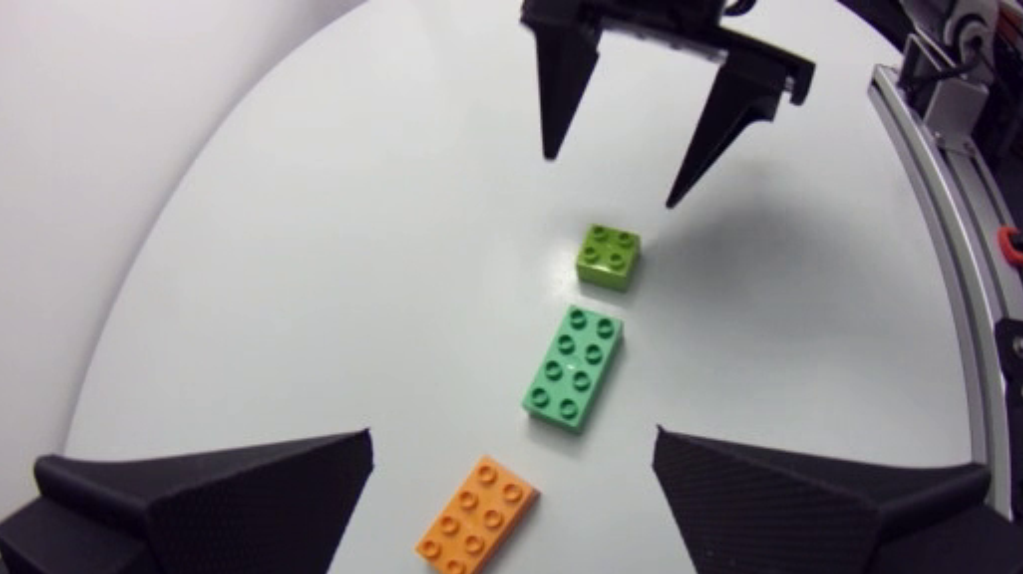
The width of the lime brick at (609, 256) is 3.5 cm.
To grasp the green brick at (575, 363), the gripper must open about 3.4 cm.
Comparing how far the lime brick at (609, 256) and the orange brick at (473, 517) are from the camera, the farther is the lime brick.
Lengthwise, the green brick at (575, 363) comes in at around 6.3 cm.
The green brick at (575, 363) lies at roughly 23.4 cm from the camera.
